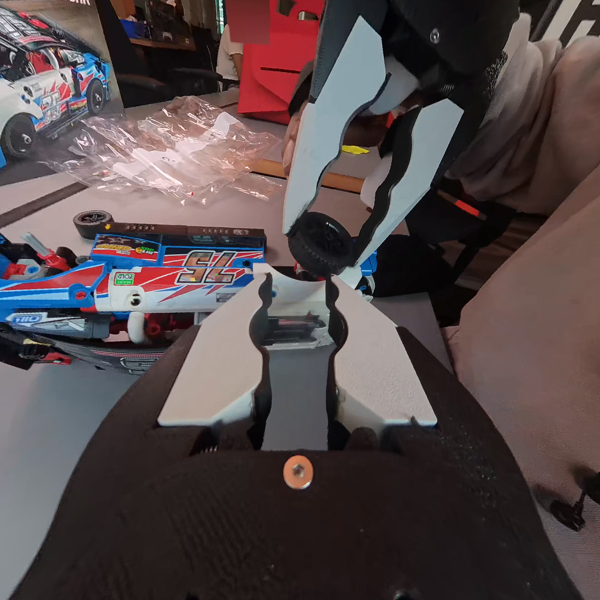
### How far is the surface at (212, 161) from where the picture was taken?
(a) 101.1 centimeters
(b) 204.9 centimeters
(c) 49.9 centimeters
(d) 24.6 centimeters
c

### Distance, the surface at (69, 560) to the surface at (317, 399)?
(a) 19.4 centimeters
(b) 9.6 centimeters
a

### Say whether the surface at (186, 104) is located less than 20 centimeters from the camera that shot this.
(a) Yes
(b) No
b

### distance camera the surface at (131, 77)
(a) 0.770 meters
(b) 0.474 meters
a

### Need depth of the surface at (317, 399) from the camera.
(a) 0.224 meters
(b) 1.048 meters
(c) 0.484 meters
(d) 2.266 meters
a

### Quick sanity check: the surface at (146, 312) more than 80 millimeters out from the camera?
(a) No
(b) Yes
b

